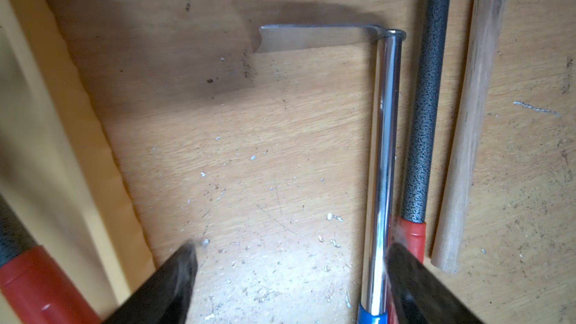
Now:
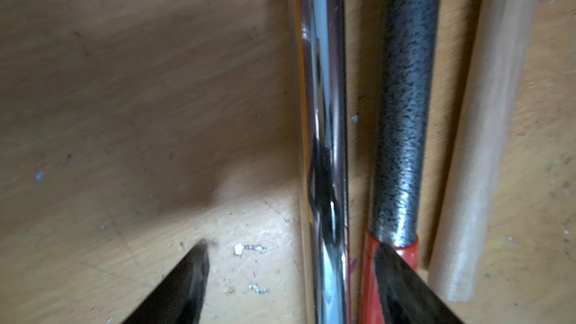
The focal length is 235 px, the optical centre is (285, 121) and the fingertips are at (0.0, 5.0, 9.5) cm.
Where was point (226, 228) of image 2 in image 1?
[325, 203]
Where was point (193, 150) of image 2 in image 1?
[318, 159]
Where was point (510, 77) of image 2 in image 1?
[471, 148]
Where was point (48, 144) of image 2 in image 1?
[260, 144]
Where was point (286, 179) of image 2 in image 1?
[358, 182]
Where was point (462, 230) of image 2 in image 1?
[449, 226]
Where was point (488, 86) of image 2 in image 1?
[461, 150]
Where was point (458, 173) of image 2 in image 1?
[447, 194]
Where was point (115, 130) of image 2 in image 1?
[288, 143]
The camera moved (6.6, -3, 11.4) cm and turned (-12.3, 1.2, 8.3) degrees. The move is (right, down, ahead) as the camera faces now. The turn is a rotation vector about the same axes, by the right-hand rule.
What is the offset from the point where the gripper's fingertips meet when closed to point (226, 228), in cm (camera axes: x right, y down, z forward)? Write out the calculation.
Same point in image 1: (325, 203)
Lens distortion: small
Without the rotation = (325, 203) rotated by (12.3, -1.2, -8.3) degrees = (326, 144)
Shift in x = 326 - 226 = 100 px
Pixels from centre = 326 - 285 = 41 px
Depth = (focal length * move right - pixels from centre * move ahead) / shift = (235 * 6.6 - 41 * 11.4) / 100 = (1551 - 467.4) / 100 = 1083.6 / 100 = 10.8 cm
Right of the camera ≈ -2.7 cm
Down from the camera ≈ 4.6 cm
From the fingertips = (right, down, depth) - fingertips = (-2.7, 4.6, 10.8) - (0.0, 5.0, 9.5) = (-2.7, -0.4, 1.3) cm
If I closed now, would that point be between the fingertips? maybe
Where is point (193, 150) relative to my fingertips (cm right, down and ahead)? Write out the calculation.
Same point in image 1: (318, 159)
Lens distortion: small
Without the rotation = (318, 159) rotated by (12.3, -1.2, -8.3) degrees = (314, 104)
Shift in x = 314 - 193 = 121 px
Pixels from centre = 314 - 285 = 29 px
Depth = (focal length * move right - pixels from centre * move ahead) / shift = (235 * 6.6 - 29 * 11.4) / 121 = (1551 - 330.6) / 121 = 1220.4 / 121 = 10.1 cm
Right of the camera = (x - centre x) * depth / focal length = (193 - 285) * 10.1 / 235 = -4.0 cm
Down from the camera = (y - centre y) * depth / focal length = (150 - 121) * 10.1 / 235 = 1.2 cm
From the fingertips = (right, down, depth) - fingertips = (-4.0, 1.2, 10.1) - (0.0, 5.0, 9.5) = (-4.0, -3.8, 0.6) cm
If I closed now, would that point be between the fingertips? no
